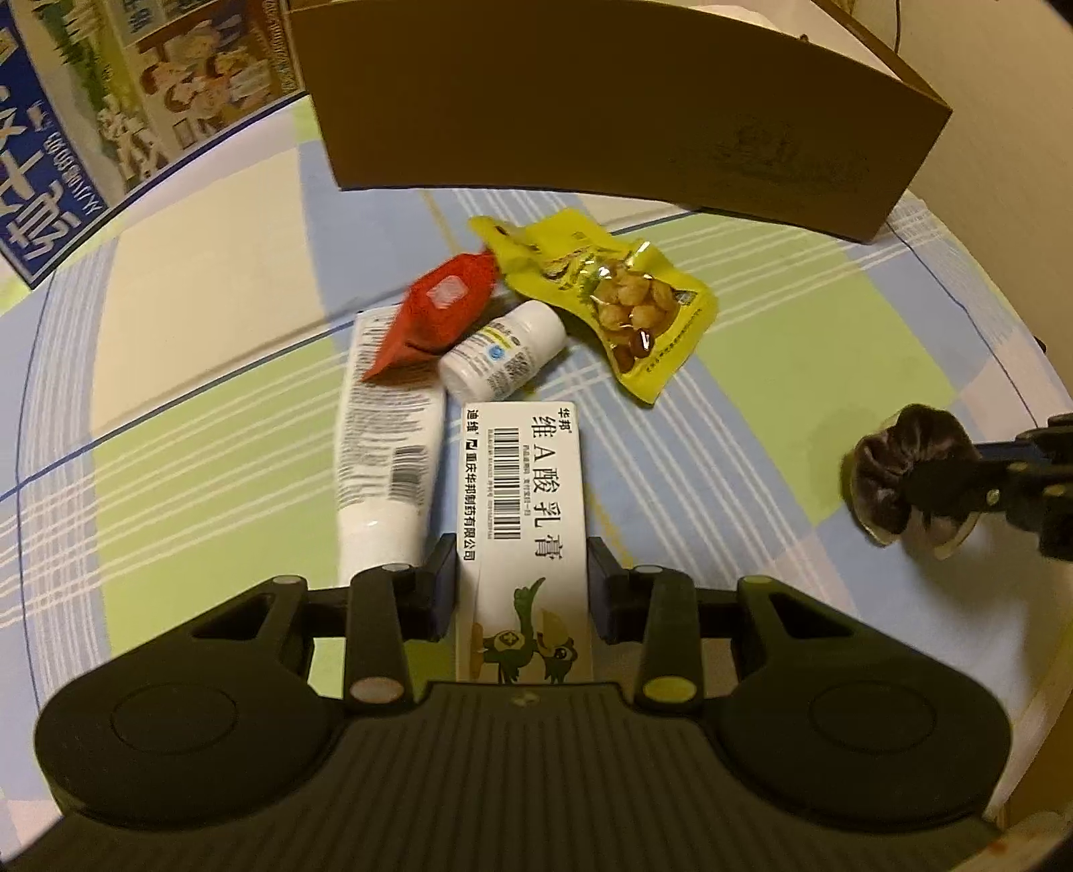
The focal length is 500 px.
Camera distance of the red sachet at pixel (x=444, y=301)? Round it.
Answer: Roughly 18 centimeters
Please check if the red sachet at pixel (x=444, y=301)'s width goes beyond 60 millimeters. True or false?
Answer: False
